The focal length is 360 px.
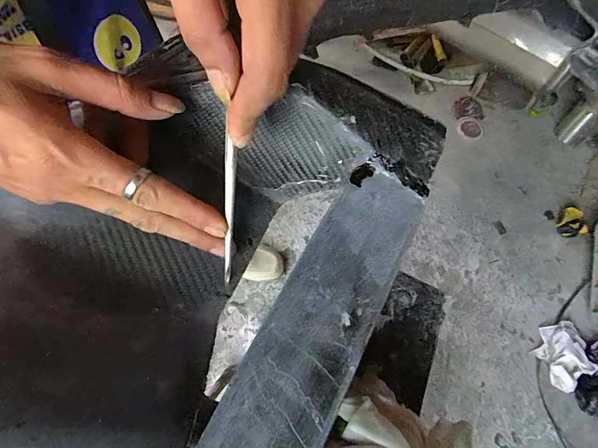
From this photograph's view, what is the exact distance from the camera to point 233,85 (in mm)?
186

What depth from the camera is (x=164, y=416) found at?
0.578ft

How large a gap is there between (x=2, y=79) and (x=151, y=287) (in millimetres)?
124

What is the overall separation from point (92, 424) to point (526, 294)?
3.757ft

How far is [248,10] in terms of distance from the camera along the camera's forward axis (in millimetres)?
146

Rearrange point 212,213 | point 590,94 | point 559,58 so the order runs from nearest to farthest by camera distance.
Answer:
1. point 212,213
2. point 559,58
3. point 590,94

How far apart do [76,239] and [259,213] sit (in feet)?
0.365

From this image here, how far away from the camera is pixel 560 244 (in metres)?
1.083

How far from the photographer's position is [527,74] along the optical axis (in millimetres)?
1163

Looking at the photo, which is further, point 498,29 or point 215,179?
point 498,29

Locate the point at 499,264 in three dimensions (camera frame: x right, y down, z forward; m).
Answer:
(0.619, 0.124, 1.073)

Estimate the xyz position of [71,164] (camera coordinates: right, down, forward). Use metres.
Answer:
(-0.110, -0.029, 0.183)

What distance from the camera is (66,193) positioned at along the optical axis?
196mm

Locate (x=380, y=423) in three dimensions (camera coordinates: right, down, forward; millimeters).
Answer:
(39, 94, 168)

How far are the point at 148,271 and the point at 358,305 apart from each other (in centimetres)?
13.0

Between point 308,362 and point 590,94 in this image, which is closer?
point 308,362

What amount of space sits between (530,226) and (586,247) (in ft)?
0.523

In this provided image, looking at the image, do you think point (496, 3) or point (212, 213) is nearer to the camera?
point (212, 213)

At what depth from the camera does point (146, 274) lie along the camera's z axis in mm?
226

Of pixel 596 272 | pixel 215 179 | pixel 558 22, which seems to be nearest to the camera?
pixel 215 179

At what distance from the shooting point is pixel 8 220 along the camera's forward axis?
0.223 meters

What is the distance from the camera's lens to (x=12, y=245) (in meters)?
0.213

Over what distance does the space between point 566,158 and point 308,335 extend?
1525mm
